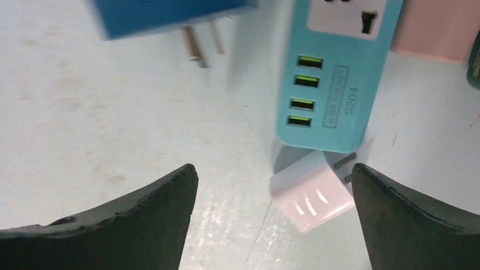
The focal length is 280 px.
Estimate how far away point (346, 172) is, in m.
0.194
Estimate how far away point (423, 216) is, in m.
0.077
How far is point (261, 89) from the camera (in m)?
0.174
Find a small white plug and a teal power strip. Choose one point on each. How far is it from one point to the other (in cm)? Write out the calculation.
Small white plug: pixel (310, 194), depth ≈ 17.1 cm
Teal power strip: pixel (346, 11), depth ≈ 12.7 cm
Difference in the image plane ≈ 9.4 cm
Depth difference = 17.1 − 12.7 = 4.4 cm
Distance = √(difference in the image plane² + depth difference²) = √(9.4² + 4.4²) = 10.4 cm
